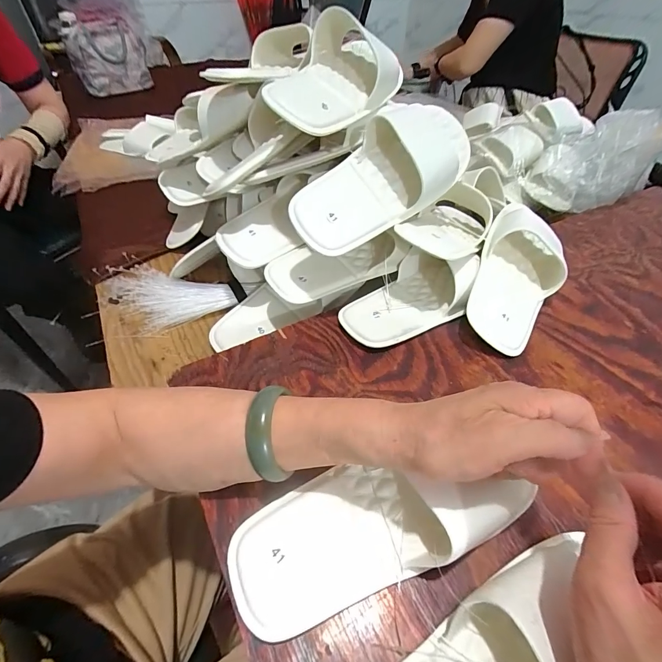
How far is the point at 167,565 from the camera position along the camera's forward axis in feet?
1.286

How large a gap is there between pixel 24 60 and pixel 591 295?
1326mm

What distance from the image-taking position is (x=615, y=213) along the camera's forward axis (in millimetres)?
611

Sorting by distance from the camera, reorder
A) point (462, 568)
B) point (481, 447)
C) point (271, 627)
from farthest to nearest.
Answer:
point (462, 568) > point (271, 627) > point (481, 447)

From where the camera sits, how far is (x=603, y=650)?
0.140 meters

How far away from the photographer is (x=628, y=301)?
43.4cm

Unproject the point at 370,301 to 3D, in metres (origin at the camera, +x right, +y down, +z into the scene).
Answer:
(0.046, -0.035, 0.410)

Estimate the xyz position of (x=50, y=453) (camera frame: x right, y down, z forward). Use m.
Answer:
(-0.175, 0.076, 0.218)

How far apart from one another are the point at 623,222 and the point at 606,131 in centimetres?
15.5

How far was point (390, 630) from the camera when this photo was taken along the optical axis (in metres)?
0.217

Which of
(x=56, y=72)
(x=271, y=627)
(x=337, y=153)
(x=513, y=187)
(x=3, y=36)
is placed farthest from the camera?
(x=56, y=72)

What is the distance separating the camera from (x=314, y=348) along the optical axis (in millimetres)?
376

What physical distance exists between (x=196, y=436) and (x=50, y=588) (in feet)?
0.915

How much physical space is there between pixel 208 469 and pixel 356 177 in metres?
0.312

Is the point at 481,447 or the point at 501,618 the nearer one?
the point at 481,447

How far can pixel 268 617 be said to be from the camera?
0.212 metres

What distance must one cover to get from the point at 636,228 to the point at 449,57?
42.05 inches

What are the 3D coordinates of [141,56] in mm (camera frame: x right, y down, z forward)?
(-698, -1009, 1289)

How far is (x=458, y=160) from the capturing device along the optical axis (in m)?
0.403

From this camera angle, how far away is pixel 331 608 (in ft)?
0.717

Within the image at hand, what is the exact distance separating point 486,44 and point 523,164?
0.855 meters

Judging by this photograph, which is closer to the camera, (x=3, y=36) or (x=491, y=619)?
(x=491, y=619)

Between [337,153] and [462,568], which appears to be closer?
[462,568]
